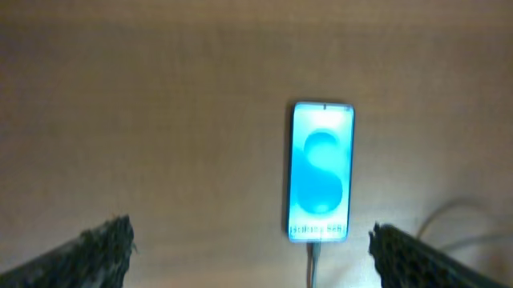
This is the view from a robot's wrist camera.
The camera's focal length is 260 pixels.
Query: left/right distance from the fingertips to the phone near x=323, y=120
A. 7.6 cm to the left B. 7.6 cm to the right
Result: B
Query: Robot, how far forward along the gripper's pointing direction is the phone from your fingertips?
A. 39.1 cm B. 11.3 cm C. 21.0 cm D. 6.0 cm
Result: C
